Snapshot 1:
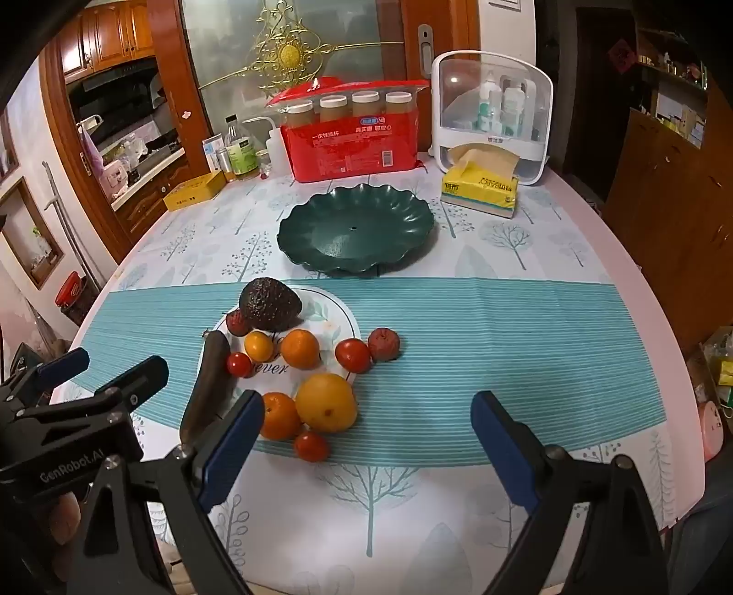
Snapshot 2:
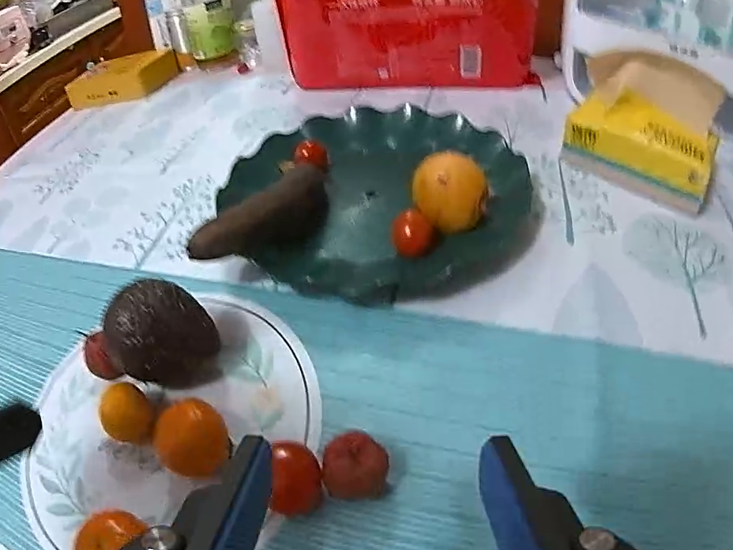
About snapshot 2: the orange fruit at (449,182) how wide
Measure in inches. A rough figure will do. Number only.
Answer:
2
